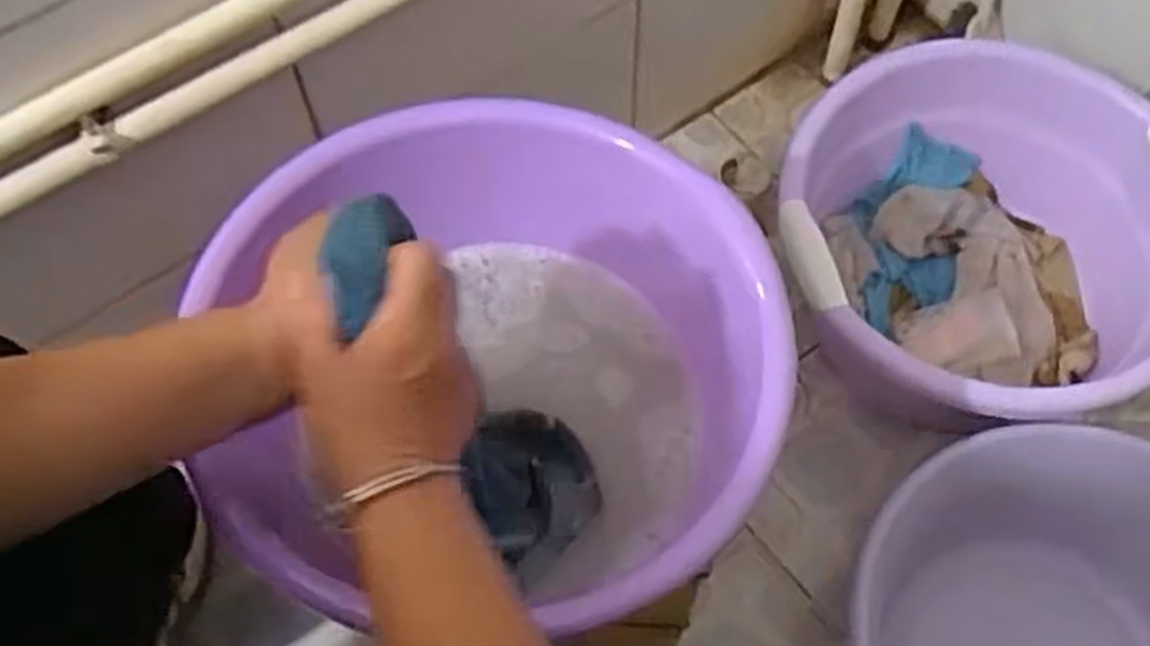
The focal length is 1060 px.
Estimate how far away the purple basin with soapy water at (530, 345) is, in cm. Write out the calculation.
Edge pixels: (180, 311), (790, 311)
Physical span ~ 40.3 cm
Span in pixels = 790 - 180 = 610 px
Distance from the camera = focal length * physical span / span in pixels = 1060 * 40.3 / 610 = 70.0 cm
